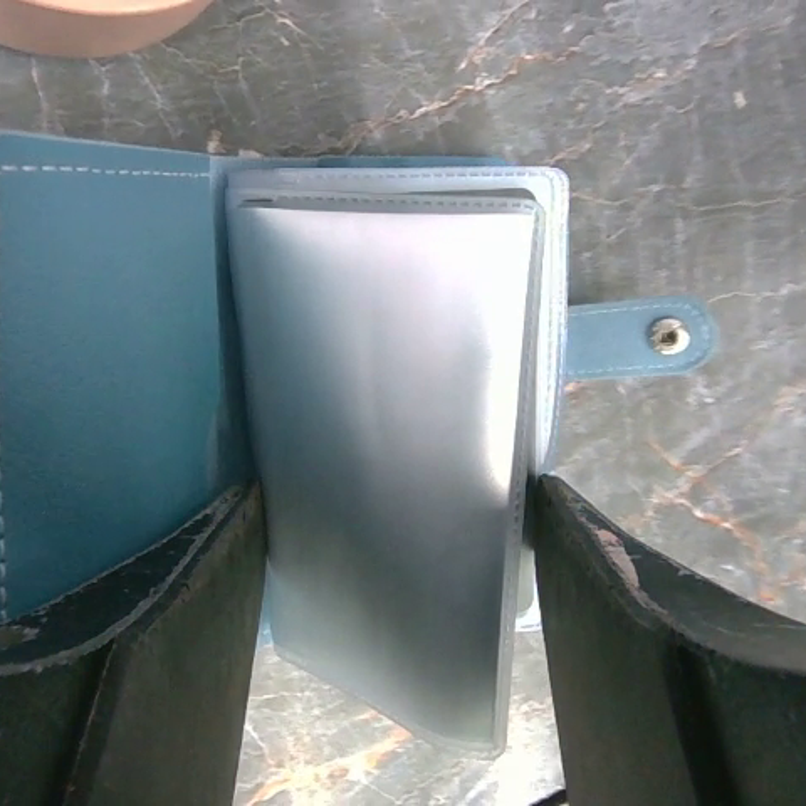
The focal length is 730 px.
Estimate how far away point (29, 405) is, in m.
0.093
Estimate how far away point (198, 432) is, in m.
0.126
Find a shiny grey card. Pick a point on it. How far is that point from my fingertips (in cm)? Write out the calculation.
Where the fingertips would meet: pixel (399, 496), depth ≈ 14.9 cm
Shiny grey card: pixel (385, 281), depth ≈ 12.1 cm
Ahead = object depth - fingertip depth = 12.1 - 14.9 = -2.8 cm
Right of the fingertips ≈ -0.2 cm
Down from the fingertips ≈ -3.9 cm
Straight-line distance = sqrt(ahead^2 + right^2 + down^2) = sqrt((-2.8)^2 + (-0.2)^2 + (-3.9)^2) = 4.8 cm
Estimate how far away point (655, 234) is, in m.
0.222
